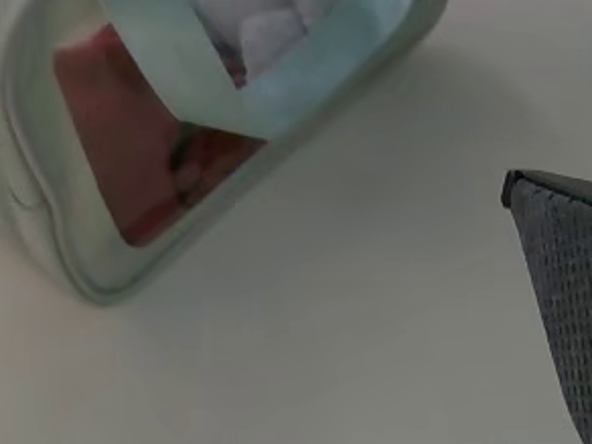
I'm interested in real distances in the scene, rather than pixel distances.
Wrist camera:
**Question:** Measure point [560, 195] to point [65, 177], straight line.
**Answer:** About 19.3 cm.

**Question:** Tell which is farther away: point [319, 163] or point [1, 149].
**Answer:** Point [319, 163] sits farther back.

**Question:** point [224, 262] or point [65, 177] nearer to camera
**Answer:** That's point [65, 177].

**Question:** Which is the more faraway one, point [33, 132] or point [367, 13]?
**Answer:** Point [367, 13].

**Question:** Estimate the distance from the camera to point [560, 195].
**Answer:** Somewhere near 9.8 cm.

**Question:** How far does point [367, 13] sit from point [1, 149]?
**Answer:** Looks like 16.2 cm.

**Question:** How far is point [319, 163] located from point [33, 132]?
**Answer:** About 15.0 cm, straight-line.

